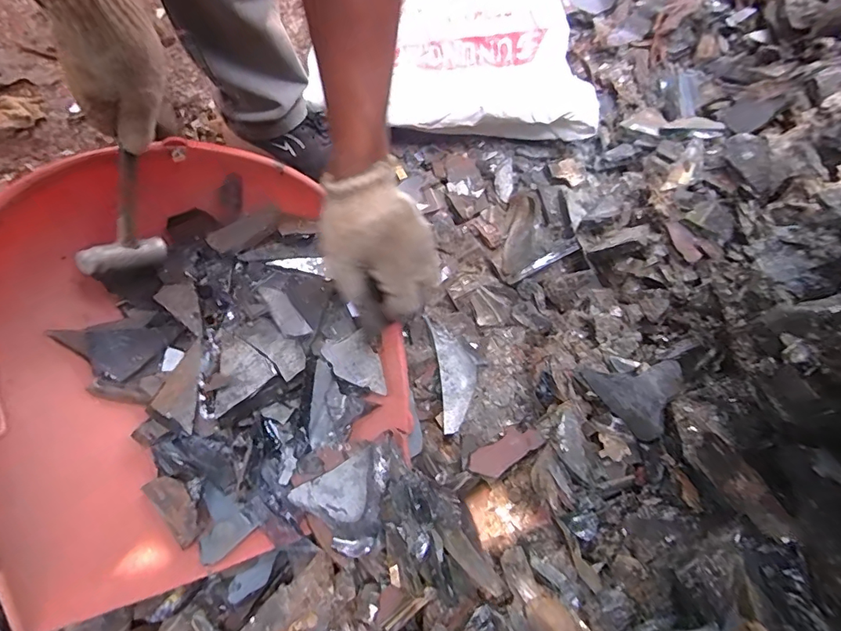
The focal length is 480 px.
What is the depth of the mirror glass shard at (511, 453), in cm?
48.5
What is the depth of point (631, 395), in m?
0.450
